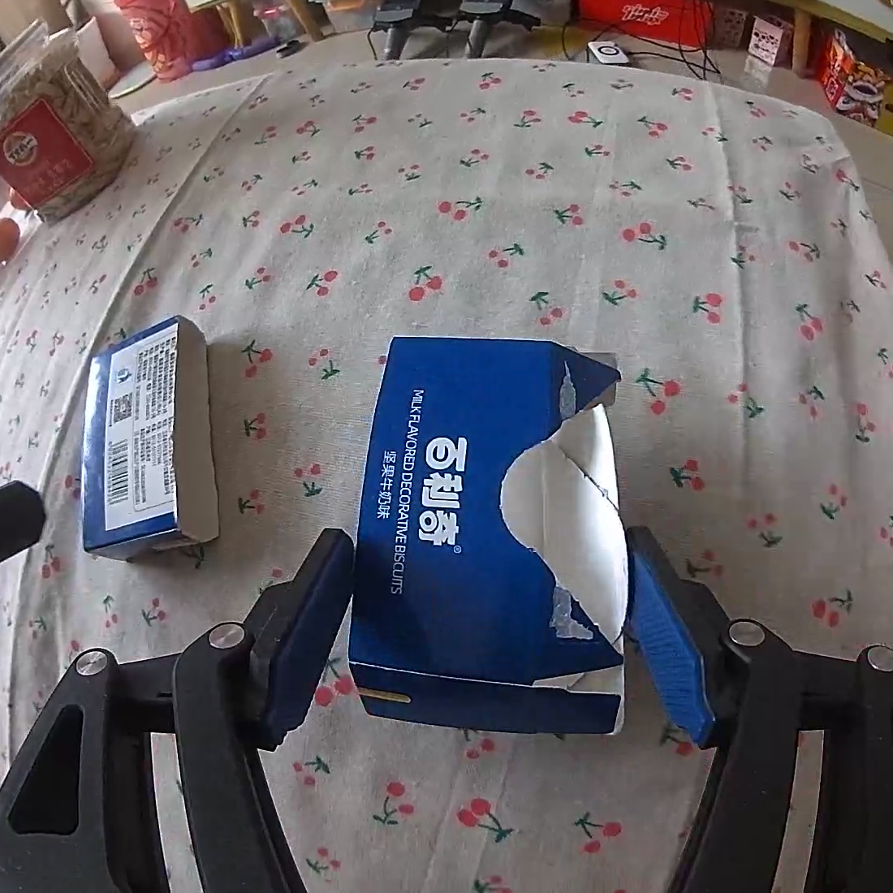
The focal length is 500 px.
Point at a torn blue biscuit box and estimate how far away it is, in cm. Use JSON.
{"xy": [475, 519], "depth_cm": 10.8}
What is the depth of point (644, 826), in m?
0.111
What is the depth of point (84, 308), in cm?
21.3
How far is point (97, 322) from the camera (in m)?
0.206
